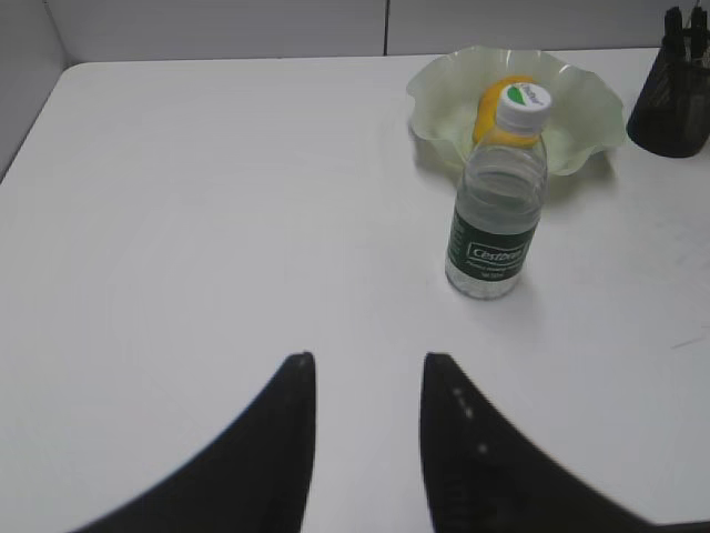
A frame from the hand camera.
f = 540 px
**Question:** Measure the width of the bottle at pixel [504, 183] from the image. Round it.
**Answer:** Approx. 0.05 m

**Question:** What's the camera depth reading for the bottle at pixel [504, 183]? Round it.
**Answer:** Approx. 0.36 m

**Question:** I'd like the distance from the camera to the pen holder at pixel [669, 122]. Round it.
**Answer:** Approx. 0.55 m

